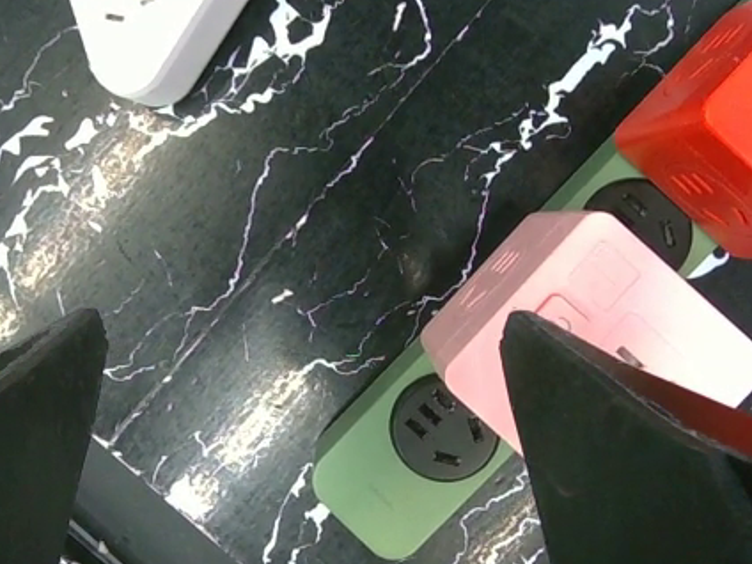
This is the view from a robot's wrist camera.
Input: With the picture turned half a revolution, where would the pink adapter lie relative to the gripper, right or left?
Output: Left.
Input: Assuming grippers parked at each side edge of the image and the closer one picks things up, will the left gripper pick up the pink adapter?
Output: No.
